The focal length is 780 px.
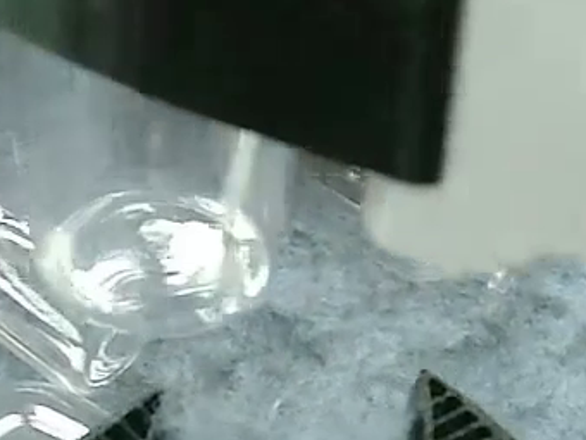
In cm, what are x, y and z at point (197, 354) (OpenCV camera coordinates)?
(-2.9, 4.1, 23.4)

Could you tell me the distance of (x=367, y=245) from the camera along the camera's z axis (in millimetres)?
279

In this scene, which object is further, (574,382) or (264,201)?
(264,201)

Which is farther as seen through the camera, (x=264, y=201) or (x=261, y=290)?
(x=264, y=201)

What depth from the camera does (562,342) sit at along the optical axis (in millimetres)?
265

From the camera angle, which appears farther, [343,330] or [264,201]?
[264,201]

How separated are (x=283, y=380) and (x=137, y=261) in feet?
0.207

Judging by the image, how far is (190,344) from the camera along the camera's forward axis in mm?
236

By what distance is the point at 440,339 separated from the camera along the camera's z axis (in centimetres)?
25.6

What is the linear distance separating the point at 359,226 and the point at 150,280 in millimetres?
81

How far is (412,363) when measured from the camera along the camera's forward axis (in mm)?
247

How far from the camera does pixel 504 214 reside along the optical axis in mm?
63

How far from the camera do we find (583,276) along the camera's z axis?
11.37 inches

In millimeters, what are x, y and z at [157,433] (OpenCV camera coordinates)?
(-21, 34, 120)

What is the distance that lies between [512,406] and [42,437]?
141 mm

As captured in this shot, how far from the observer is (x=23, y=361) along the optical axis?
0.220m

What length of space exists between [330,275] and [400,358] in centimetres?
3.8

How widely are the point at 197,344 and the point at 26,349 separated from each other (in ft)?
0.169

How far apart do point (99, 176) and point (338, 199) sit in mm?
89

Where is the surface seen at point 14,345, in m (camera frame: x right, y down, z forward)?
(-0.083, 0.037, 0.223)

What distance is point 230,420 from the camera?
22.1cm
